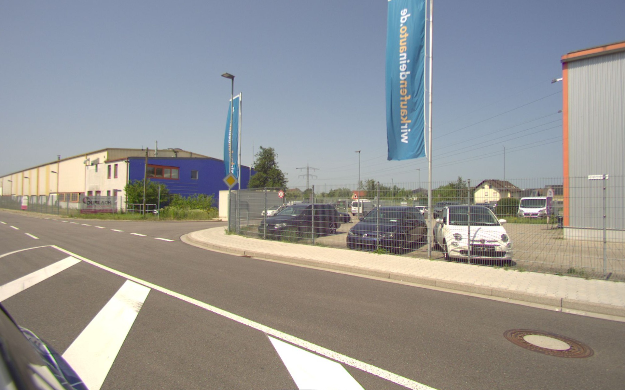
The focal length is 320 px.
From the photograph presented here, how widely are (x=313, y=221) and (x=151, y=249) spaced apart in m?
5.64

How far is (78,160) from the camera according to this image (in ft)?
163

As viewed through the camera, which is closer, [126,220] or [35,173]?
[126,220]

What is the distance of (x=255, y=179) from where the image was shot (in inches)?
1870

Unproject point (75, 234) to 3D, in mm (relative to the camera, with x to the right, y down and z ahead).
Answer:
(-11461, 1956, 16026)

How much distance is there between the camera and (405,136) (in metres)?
9.59

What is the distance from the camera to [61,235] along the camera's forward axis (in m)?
15.5

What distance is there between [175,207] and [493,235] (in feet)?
118

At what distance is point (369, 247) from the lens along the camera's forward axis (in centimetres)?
1000

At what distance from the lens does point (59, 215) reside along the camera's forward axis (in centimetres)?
3463

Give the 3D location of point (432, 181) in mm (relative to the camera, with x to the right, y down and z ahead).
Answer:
(3274, -325, 8546)

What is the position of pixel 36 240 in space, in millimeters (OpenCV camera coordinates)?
(-10693, 1808, 12790)

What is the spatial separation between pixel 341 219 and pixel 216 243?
16.1ft

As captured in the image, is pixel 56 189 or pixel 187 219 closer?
pixel 187 219

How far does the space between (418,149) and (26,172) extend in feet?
307

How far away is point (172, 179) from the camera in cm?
4147

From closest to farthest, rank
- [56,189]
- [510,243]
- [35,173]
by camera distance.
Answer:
[510,243] < [56,189] < [35,173]

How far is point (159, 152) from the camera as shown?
47.6 metres

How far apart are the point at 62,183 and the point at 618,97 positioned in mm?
69233

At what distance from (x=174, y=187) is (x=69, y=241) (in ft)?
98.1

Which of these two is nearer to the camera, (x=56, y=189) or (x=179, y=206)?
(x=179, y=206)

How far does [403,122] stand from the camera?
9.55m

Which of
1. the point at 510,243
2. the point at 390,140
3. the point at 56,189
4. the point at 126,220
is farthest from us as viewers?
the point at 56,189
